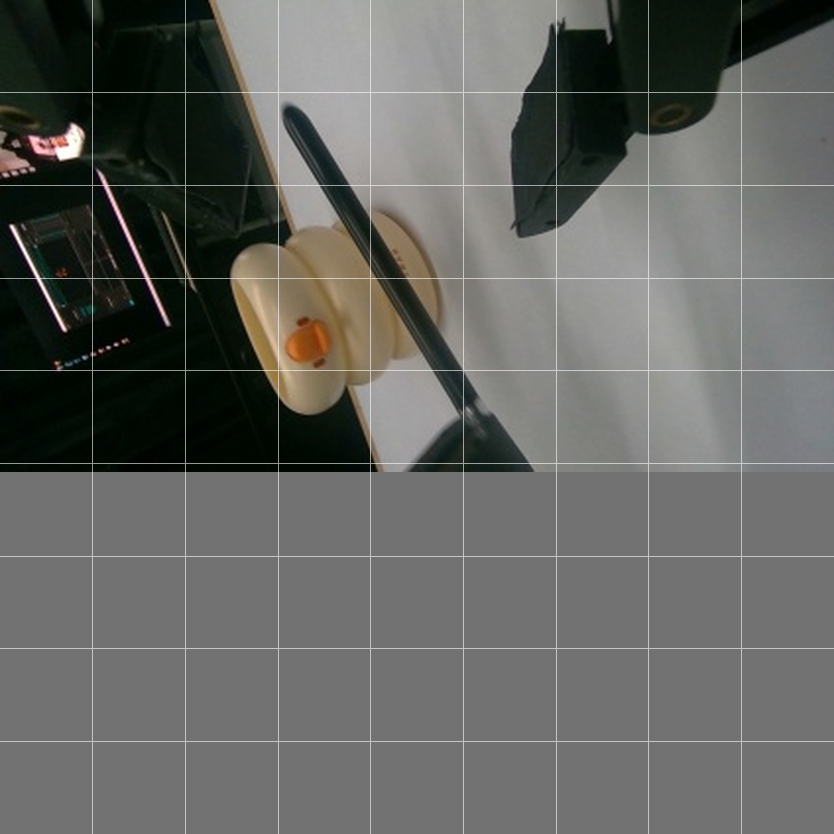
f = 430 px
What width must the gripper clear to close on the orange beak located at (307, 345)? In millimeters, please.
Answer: 20
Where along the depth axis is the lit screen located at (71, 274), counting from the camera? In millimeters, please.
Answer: 1456
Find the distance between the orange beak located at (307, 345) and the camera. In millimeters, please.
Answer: 207
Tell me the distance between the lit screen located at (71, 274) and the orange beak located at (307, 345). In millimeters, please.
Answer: 1689
